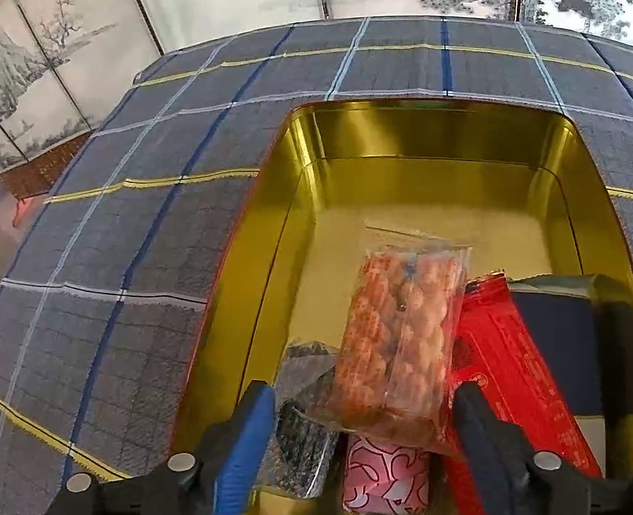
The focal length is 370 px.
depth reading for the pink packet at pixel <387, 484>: 113 mm.
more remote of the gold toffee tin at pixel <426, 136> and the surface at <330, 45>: The surface at <330, 45>.
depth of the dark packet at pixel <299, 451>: 118 mm.
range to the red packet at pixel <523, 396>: 111 mm.
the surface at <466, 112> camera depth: 199 mm.
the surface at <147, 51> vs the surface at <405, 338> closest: The surface at <405, 338>.
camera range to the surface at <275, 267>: 209 mm.
